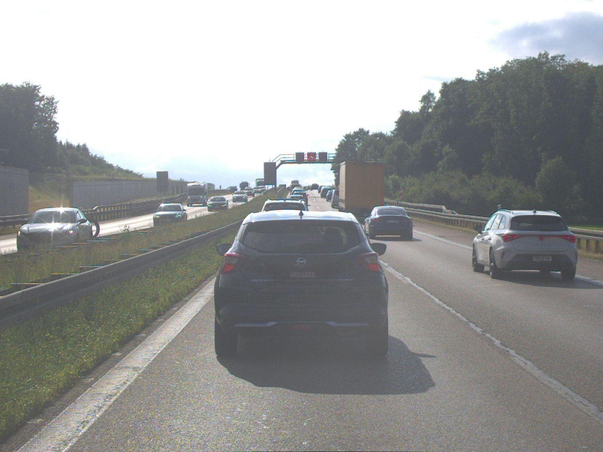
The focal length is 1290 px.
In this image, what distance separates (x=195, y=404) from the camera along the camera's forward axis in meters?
10.1

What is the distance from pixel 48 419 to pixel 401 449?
2.68m

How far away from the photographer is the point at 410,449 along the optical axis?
820 centimetres

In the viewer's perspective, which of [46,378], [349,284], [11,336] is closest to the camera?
[46,378]

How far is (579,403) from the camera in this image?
10127 mm

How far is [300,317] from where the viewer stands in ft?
40.1

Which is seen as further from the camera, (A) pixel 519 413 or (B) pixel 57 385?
(B) pixel 57 385

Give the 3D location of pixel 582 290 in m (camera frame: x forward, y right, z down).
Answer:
(23.57, 5.13, 1.18)

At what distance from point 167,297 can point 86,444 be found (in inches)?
407

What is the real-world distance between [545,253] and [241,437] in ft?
59.0

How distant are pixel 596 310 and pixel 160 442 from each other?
11.8m

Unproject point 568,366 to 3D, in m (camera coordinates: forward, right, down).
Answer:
(12.44, 2.57, 1.35)

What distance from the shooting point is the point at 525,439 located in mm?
8502

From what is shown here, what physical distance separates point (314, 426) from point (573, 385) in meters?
3.07

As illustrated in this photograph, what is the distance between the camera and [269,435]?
28.6ft

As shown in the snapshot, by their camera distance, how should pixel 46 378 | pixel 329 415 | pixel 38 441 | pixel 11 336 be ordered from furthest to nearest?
pixel 11 336, pixel 46 378, pixel 329 415, pixel 38 441

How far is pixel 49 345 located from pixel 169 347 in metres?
3.03

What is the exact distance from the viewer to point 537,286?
968 inches

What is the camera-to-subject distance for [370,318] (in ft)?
40.2

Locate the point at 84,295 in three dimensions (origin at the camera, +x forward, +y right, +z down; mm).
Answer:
(14320, -2402, 769)

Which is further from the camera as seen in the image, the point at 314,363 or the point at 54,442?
the point at 314,363

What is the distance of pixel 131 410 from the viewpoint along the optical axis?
31.8 ft

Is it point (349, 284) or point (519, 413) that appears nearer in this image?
point (519, 413)
